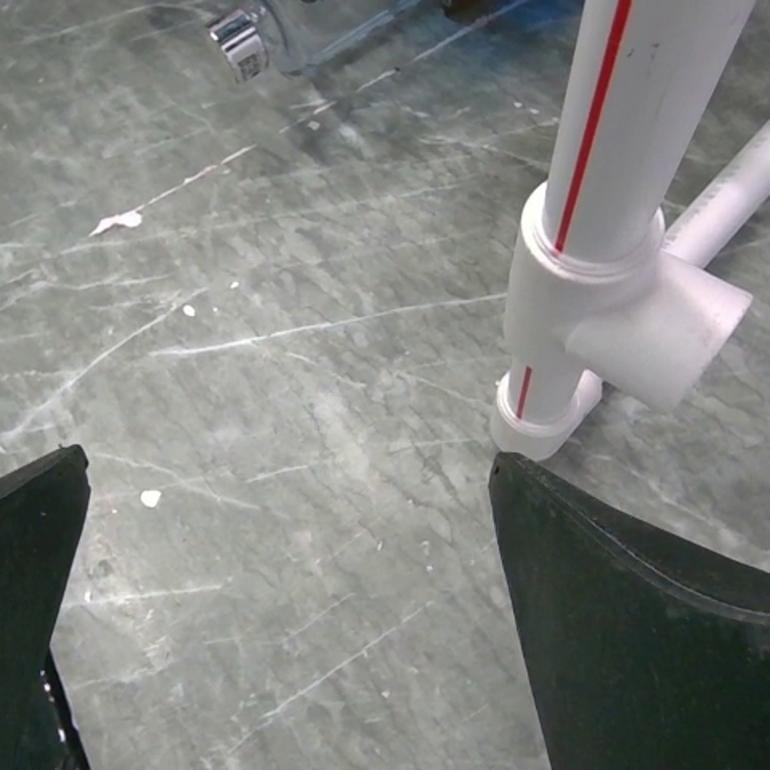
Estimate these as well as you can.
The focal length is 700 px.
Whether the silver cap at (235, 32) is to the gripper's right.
Nope.
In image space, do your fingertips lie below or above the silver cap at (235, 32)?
Below.
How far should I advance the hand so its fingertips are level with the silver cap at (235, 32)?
0.282 meters.
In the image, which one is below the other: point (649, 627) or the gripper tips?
Point (649, 627).
